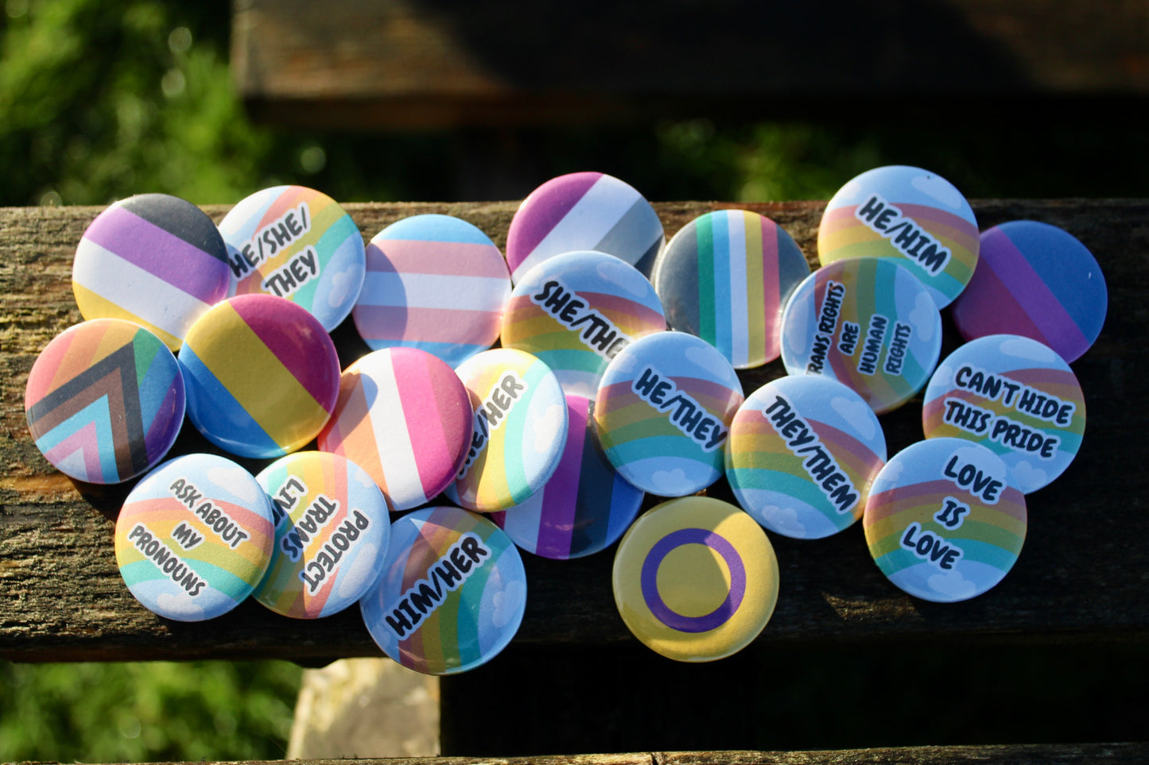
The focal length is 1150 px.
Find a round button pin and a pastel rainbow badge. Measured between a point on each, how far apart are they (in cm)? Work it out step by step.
Round button pin: at (695, 579), depth: about 17.4 cm
Pastel rainbow badge: at (446, 592), depth: about 17.2 cm
Difference across the image: about 3.8 cm
Depth difference = 17.4 - 17.2 = 0.2 cm
Distance = sqrt(difference across the image^2 + depth difference^2) = sqrt(3.8^2 + 0.2^2) = 3.8 cm
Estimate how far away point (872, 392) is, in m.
0.184
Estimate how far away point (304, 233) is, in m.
0.187
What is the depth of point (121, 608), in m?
0.172
